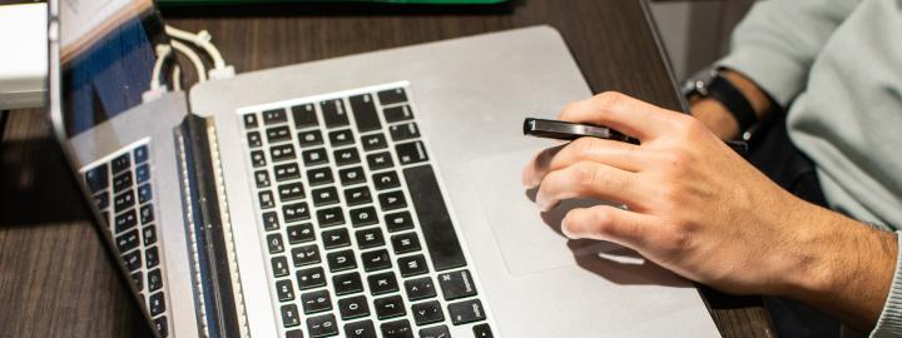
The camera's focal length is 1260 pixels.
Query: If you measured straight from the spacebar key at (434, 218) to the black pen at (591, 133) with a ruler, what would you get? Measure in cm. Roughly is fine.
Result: approx. 11 cm
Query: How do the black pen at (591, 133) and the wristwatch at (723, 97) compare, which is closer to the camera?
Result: the black pen
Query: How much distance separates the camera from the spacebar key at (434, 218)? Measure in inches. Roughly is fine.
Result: approx. 32 in
